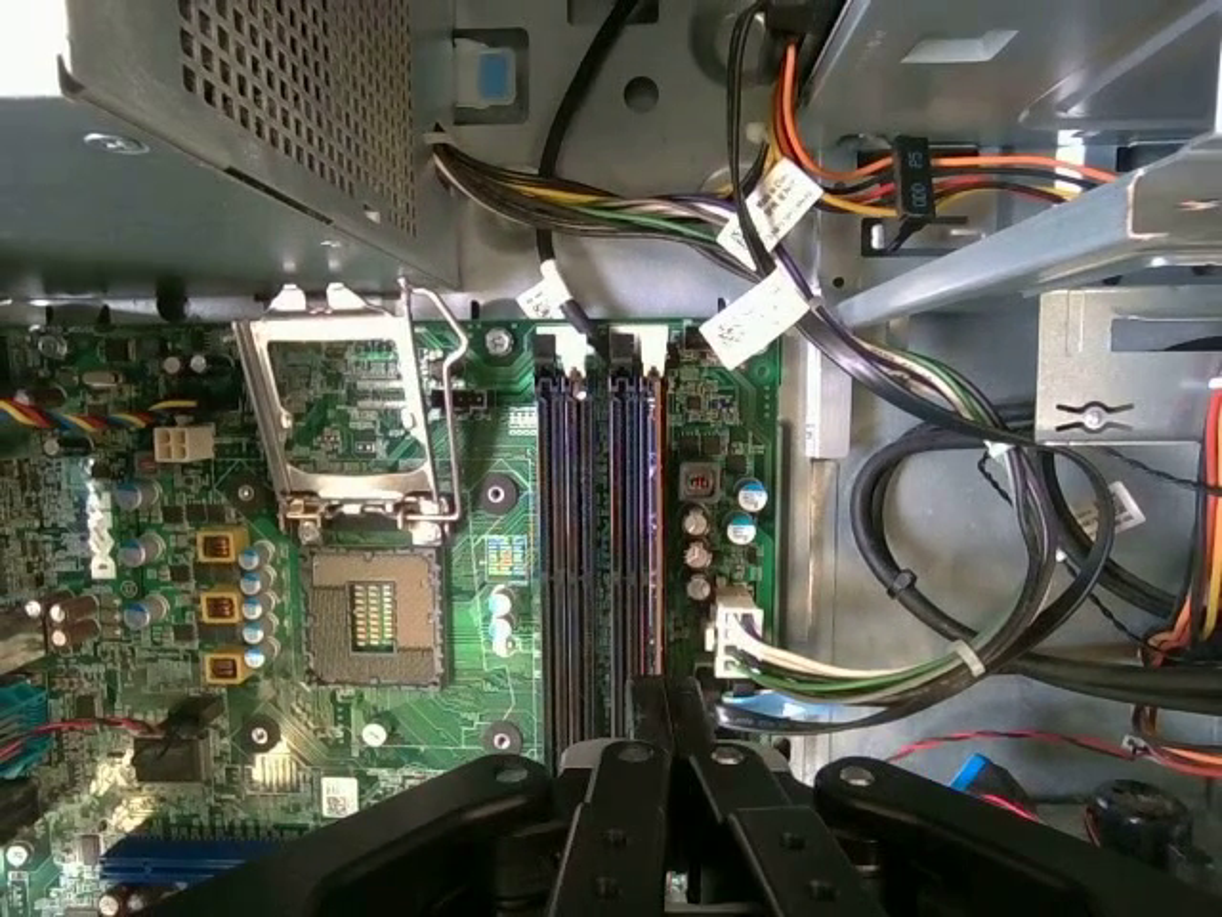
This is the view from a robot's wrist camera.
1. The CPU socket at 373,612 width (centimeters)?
About 4.0 cm across.
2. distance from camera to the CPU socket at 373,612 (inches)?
Estimated at 8.8 in.
